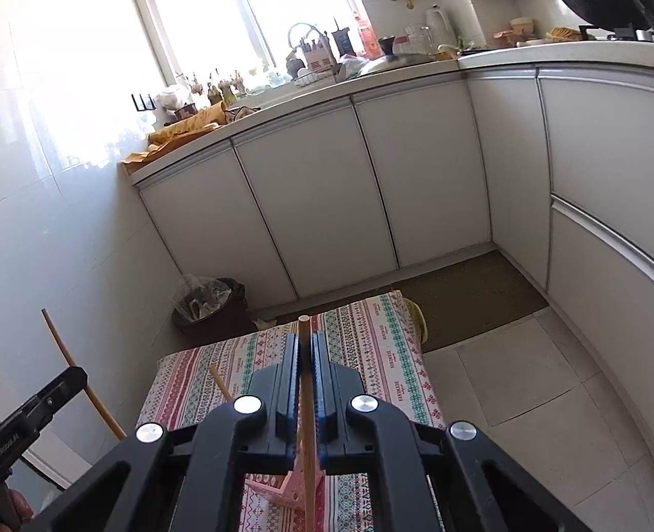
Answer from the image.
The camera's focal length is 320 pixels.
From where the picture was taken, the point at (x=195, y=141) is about 34 in away.
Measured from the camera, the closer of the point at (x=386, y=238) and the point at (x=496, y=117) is the point at (x=496, y=117).
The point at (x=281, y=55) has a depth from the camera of 51 in.
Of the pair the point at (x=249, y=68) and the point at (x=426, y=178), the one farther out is the point at (x=249, y=68).
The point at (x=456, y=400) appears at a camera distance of 28 in.
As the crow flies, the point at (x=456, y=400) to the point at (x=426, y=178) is 27 in.
